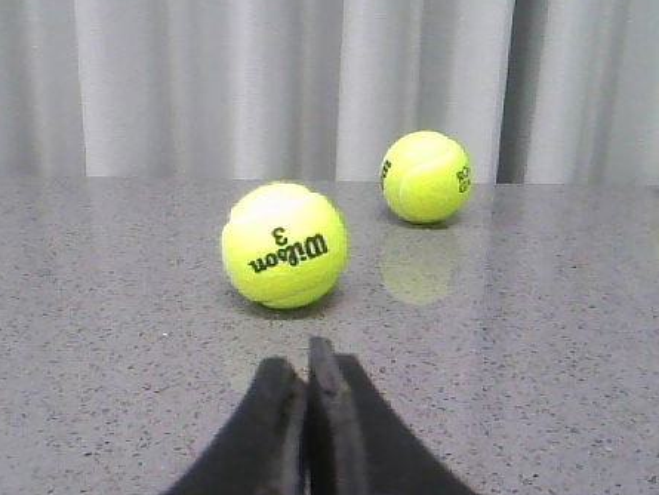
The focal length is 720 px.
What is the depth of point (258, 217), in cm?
37.4
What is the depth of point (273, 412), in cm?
9.9
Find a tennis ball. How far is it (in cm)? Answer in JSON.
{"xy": [285, 246], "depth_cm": 36.6}
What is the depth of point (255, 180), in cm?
67.0
